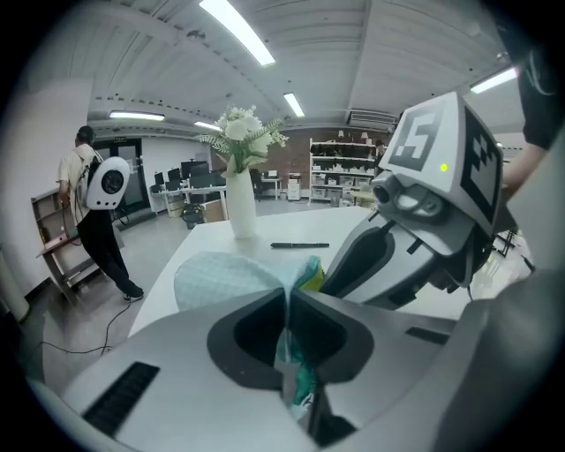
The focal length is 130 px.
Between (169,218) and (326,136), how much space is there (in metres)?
5.331

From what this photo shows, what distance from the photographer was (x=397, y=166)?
0.082 m

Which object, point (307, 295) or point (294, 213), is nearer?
point (307, 295)

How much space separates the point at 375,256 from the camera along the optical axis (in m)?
0.117

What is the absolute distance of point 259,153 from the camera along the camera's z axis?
0.937ft

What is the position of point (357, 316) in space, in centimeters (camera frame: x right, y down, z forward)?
(3.9, 4.8, 5.7)

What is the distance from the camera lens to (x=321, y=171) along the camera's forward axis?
3.886 m

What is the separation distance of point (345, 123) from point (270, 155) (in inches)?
109.88

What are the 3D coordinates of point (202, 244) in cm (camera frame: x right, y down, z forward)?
(-22.6, 5.4, 33.0)

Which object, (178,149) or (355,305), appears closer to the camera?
(355,305)

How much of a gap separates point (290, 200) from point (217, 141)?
4.189 meters

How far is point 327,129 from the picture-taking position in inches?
145.59

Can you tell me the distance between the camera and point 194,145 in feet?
13.710

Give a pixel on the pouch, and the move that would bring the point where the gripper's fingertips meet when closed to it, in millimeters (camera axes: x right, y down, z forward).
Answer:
[220,275], offset (-77, 0, 19)

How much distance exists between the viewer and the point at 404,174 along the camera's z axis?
0.244 ft

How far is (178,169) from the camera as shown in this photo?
8.479ft

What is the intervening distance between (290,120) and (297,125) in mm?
297

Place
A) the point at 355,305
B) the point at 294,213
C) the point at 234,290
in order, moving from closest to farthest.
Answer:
the point at 355,305 < the point at 234,290 < the point at 294,213
